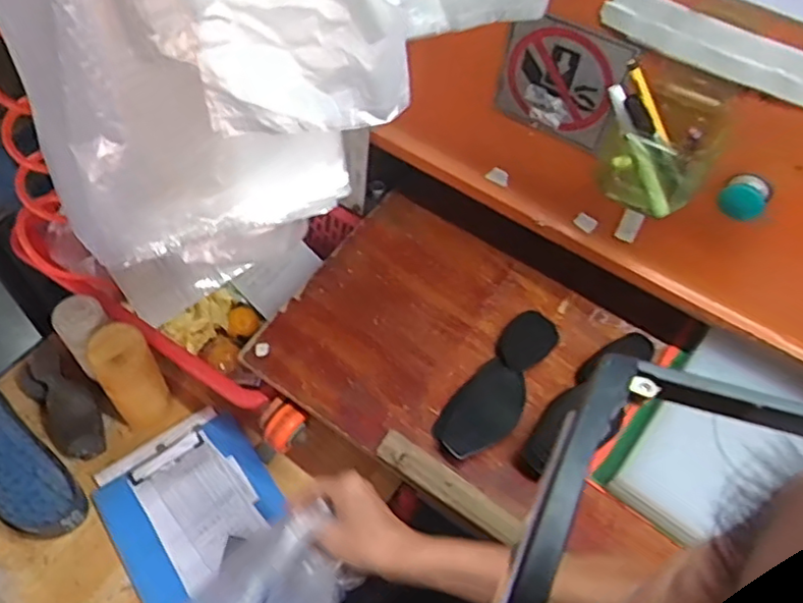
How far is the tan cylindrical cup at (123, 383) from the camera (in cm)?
92.7
